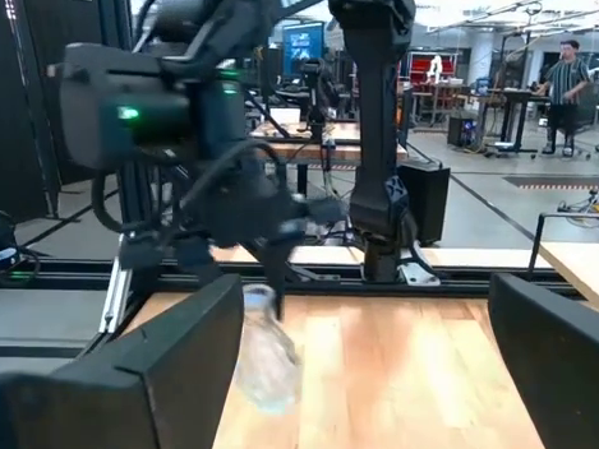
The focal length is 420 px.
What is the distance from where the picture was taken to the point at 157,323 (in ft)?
0.254

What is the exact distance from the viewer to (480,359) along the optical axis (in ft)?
1.594

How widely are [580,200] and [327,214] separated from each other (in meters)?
4.037

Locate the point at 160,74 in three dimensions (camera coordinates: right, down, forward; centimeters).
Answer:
(-9.1, -9.9, 27.7)

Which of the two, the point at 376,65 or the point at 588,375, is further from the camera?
the point at 376,65

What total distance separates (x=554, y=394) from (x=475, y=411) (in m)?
0.387

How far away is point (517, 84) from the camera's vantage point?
4437 millimetres

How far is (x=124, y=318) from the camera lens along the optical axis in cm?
57.3

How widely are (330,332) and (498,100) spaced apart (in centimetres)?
484.4

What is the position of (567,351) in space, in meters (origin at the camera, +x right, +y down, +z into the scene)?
(0.050, 0.023, 0.073)

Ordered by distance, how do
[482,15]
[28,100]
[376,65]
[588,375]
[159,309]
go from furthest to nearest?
1. [482,15]
2. [28,100]
3. [159,309]
4. [376,65]
5. [588,375]

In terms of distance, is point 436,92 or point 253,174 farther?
point 436,92

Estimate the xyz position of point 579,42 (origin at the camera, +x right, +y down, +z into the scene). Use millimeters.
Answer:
(2881, -1875, 4043)

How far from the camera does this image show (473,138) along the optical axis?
4.662 metres

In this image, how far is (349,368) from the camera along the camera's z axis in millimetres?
476

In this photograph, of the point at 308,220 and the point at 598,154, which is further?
the point at 598,154

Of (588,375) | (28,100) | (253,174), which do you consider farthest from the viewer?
(28,100)

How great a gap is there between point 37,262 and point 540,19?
16.683ft

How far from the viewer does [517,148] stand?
180.77 inches

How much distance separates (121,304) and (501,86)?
4891mm

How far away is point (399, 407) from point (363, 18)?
0.433m

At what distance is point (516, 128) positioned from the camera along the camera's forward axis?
4.593 meters

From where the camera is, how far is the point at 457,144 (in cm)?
476.9
